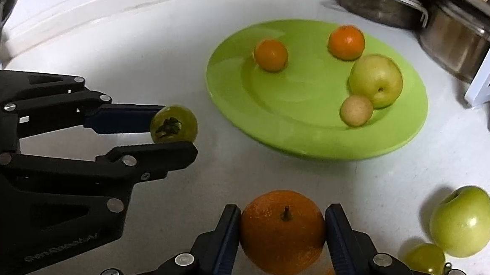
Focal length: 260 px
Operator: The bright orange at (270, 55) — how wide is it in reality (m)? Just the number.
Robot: 0.034
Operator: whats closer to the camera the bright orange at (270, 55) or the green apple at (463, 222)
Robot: green apple
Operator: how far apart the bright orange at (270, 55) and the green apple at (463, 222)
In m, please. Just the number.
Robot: 0.213
